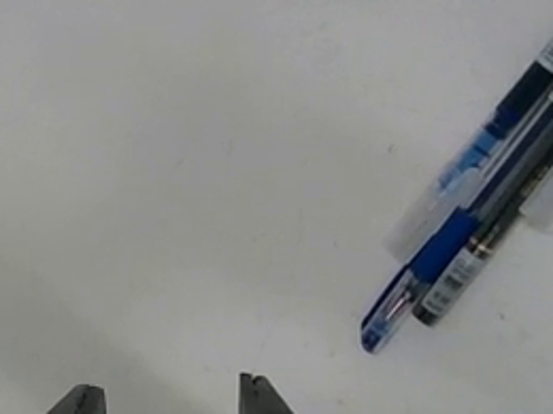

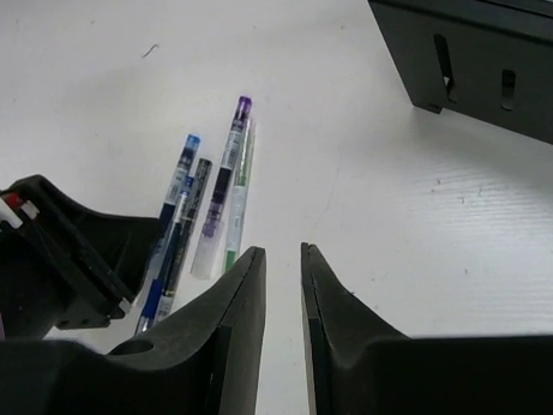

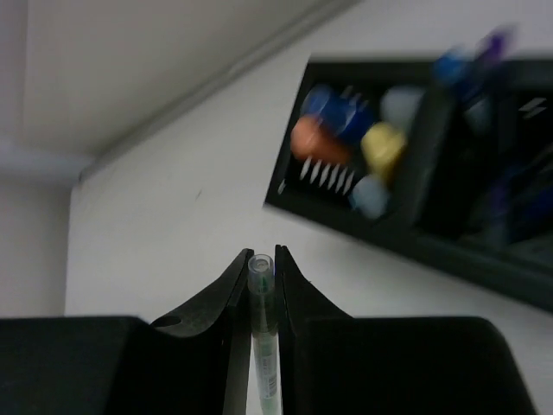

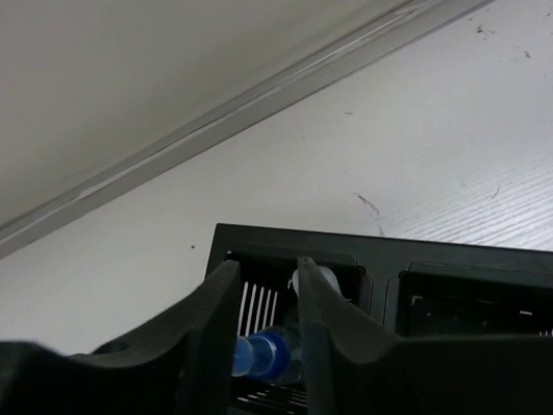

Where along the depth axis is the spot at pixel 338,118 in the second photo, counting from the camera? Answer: 33.8 centimeters
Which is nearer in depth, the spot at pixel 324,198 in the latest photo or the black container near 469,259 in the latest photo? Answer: The black container near 469,259 in the latest photo
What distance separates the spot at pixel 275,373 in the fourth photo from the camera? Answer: 19.4 centimeters
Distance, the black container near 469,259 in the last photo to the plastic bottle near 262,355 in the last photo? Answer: 10.2 centimeters
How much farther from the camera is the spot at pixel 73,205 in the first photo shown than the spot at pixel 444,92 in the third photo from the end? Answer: 20.7 centimeters
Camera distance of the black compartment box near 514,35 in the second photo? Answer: 17.3 centimeters
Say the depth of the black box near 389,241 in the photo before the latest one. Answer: 17.7 centimeters
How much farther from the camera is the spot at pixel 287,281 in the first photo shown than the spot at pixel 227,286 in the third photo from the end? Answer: 25.6 centimeters
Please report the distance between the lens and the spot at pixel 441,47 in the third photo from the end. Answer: 21.5 centimeters
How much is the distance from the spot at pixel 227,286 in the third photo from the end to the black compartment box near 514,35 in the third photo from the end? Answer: 14.6 centimeters
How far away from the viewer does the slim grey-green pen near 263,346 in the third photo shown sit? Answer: 13.5 centimeters
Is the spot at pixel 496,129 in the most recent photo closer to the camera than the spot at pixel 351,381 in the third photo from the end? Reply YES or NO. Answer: NO
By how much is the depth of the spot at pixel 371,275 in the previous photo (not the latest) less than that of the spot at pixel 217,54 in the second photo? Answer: 7.7 centimeters
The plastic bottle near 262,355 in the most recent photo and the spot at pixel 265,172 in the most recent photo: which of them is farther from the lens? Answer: The spot at pixel 265,172 in the most recent photo
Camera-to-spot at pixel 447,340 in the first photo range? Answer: 31.1 centimeters
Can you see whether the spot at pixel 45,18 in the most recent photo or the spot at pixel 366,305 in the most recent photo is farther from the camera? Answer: The spot at pixel 45,18 in the most recent photo
